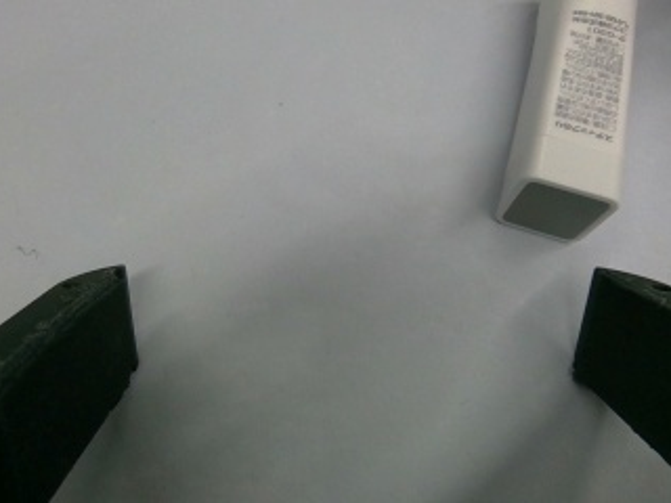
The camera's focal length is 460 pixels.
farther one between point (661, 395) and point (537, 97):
point (537, 97)
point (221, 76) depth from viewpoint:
0.14 m
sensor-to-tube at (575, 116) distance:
0.10 m
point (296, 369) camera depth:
0.10 m
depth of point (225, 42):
0.14 m
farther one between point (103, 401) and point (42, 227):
point (42, 227)
